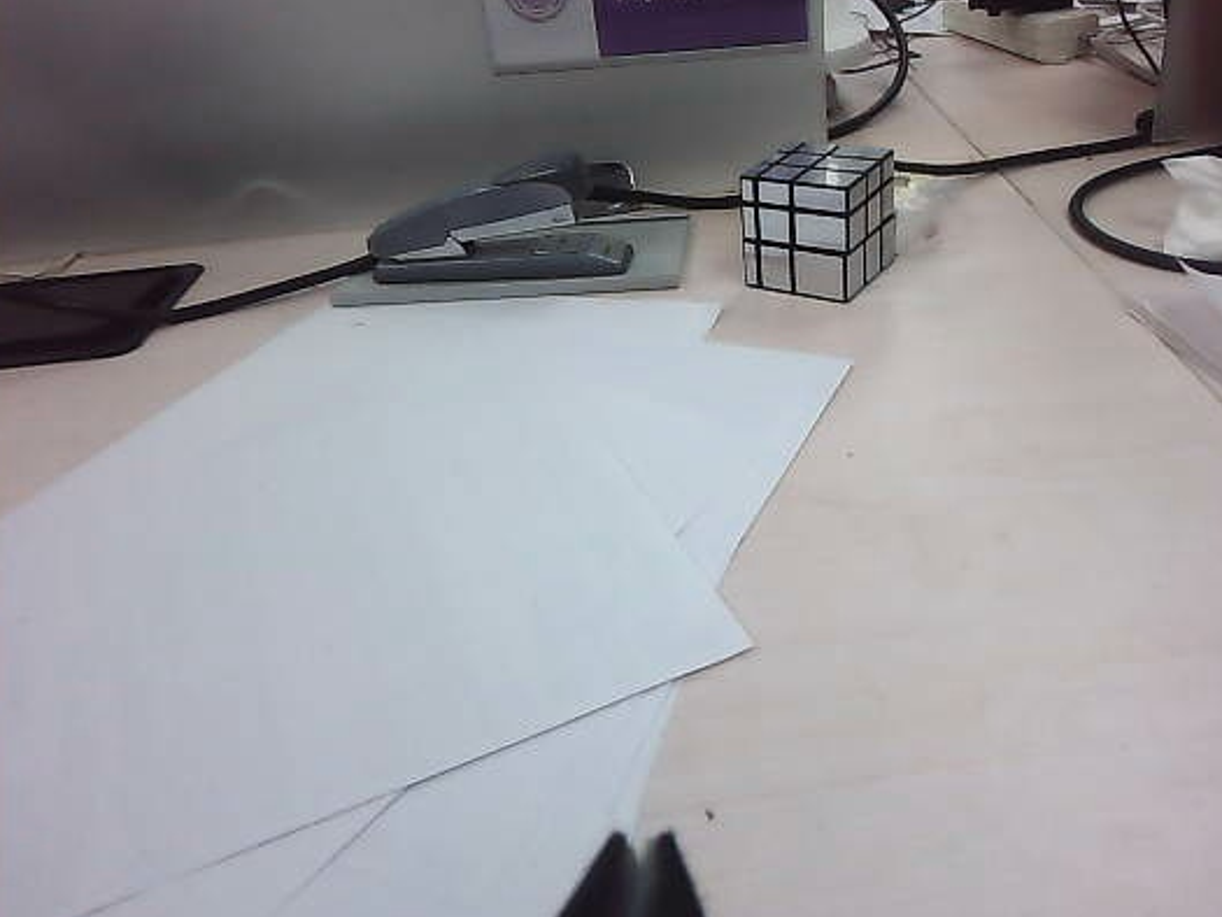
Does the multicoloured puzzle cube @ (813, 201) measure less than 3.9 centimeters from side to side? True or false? False
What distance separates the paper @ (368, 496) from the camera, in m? Roughly 0.395 meters from the viewpoint.
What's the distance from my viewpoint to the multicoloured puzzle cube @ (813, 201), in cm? It's roughly 48.4 centimeters from the lens.
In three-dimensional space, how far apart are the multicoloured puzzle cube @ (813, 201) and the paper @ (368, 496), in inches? Roughly 9.2 inches.
